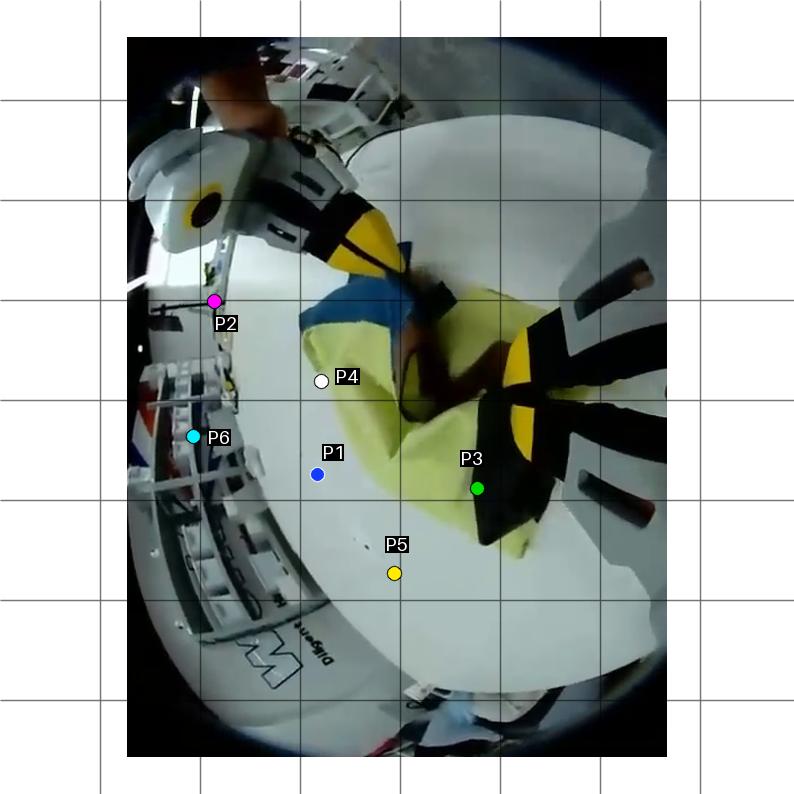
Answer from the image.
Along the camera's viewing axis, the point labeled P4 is 13.4 inches out.
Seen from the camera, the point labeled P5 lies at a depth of 11.1 inches.
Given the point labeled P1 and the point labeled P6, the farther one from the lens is the point labeled P6.
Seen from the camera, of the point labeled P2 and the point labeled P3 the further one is the point labeled P2.
